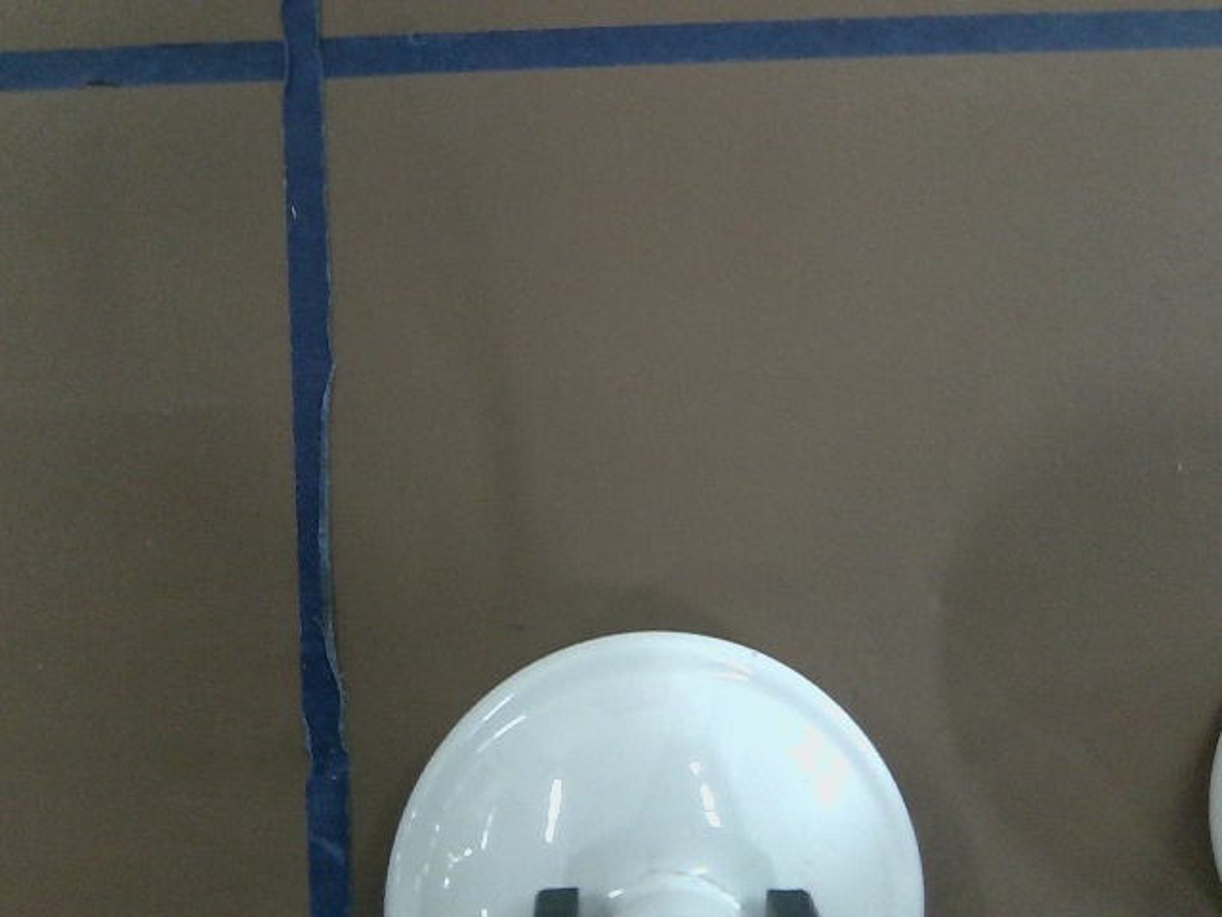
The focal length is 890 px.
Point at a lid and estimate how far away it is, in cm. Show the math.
Pixel: (650, 784)
Edges: (421, 774), (890, 774)
Size in pixels = 890 − 421 = 469 px
True size ≈ 10.1 cm
Depth = focal length × true size ÷ size in pixels = 890 × 10.1 ÷ 469 = 19.2 cm
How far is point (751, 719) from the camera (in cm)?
18.8
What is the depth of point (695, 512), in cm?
20.0
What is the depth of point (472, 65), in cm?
20.6
